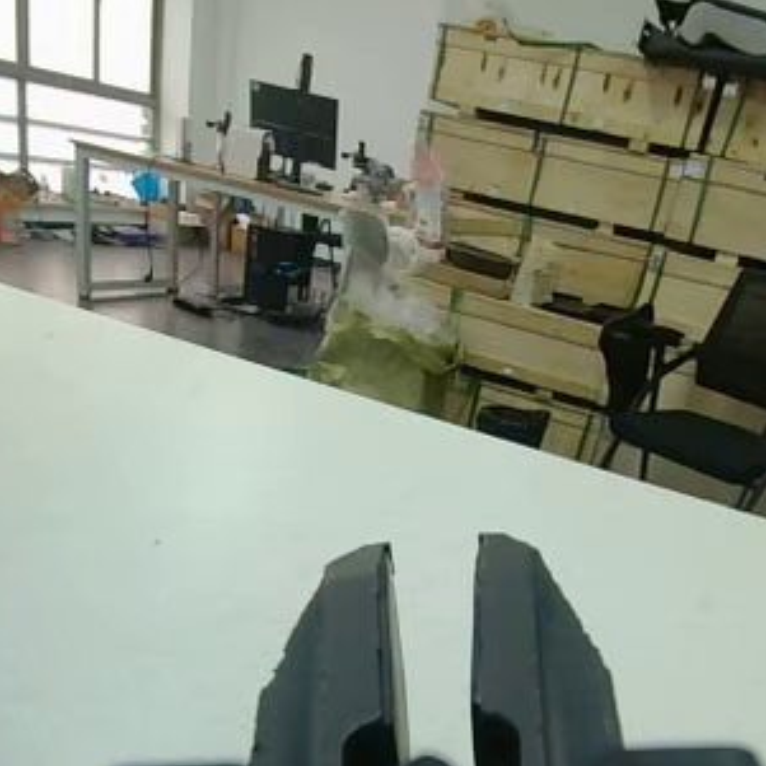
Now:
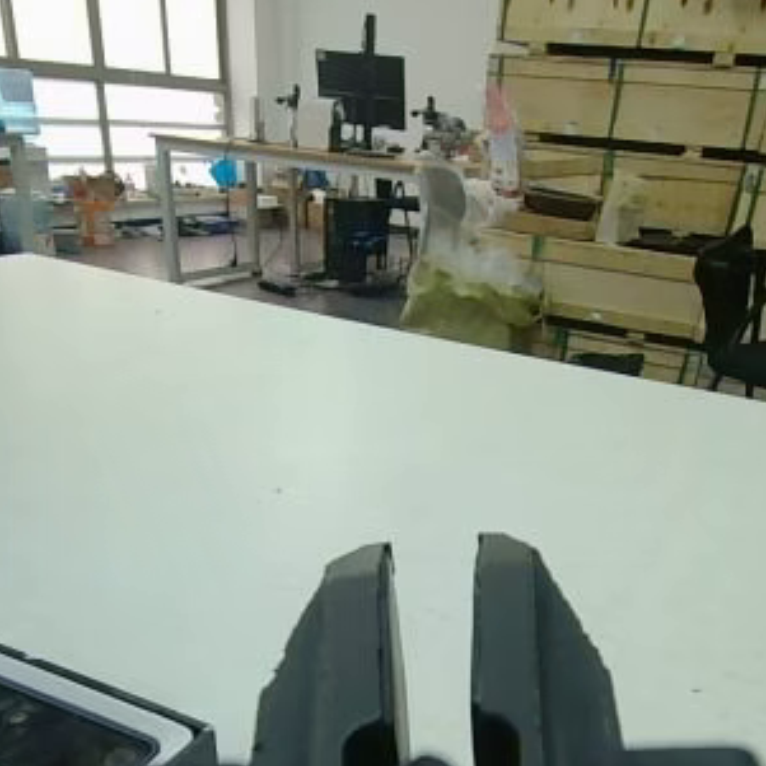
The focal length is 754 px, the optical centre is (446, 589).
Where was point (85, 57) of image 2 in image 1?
[8, 53]
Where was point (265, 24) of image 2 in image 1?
[201, 47]
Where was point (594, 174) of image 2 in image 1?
[513, 236]
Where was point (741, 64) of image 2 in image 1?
[654, 153]
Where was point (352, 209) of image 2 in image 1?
[276, 239]
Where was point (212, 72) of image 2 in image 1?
[142, 86]
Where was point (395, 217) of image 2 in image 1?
[320, 251]
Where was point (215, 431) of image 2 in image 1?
[97, 472]
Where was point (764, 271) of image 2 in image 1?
[663, 346]
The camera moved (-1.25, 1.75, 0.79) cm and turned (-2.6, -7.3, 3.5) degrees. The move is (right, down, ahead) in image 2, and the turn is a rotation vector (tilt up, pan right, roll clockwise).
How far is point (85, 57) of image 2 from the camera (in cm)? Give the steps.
Match in image 1: (8, 53)
Lens distortion: small
With the camera's turn undone = (8, 53) rotated by (2.6, 7.3, -3.5) degrees = (86, 62)
Disparity in y = 62 - 57 = 5 px, too small to triangulate
Depth ≈ 406.4 cm
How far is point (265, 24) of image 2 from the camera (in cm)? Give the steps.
Match in image 1: (201, 47)
Lens distortion: small
With the camera's turn undone = (201, 47) rotated by (2.6, 7.3, -3.5) degrees = (264, 27)
Disparity in y = 27 - 24 = 3 px, too small to triangulate
Depth ≈ 423.0 cm
